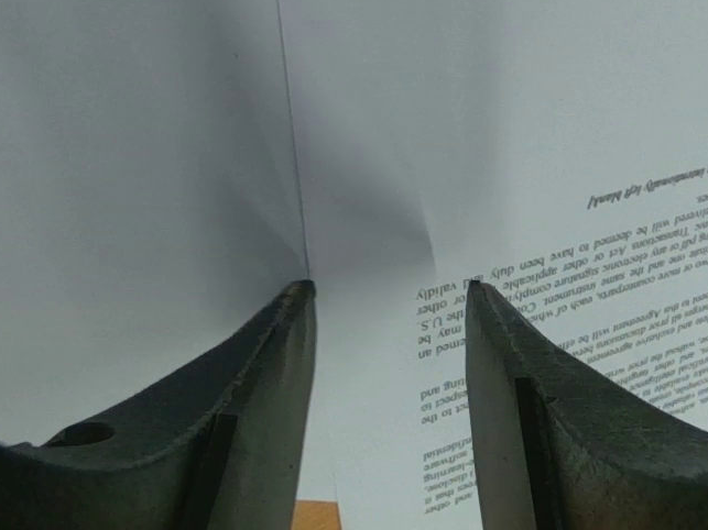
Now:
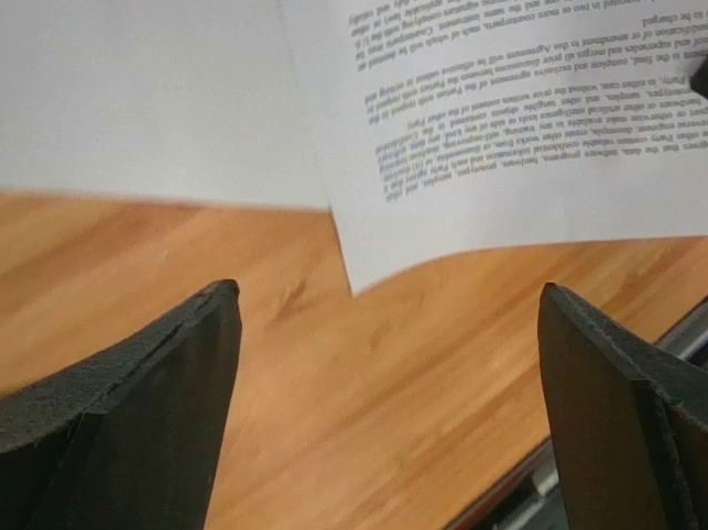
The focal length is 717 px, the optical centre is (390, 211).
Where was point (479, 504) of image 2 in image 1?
out of view
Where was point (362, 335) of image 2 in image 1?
out of view
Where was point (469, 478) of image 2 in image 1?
out of view
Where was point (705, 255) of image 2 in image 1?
out of view
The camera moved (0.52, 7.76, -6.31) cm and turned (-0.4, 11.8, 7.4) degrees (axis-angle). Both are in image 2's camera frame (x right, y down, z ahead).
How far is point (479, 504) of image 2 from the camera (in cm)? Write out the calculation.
Match in image 1: out of view, so can't triangulate
Depth ~ 41.1 cm
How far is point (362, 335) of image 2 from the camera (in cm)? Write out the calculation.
Match in image 1: out of view, so can't triangulate
Depth ~ 29.7 cm
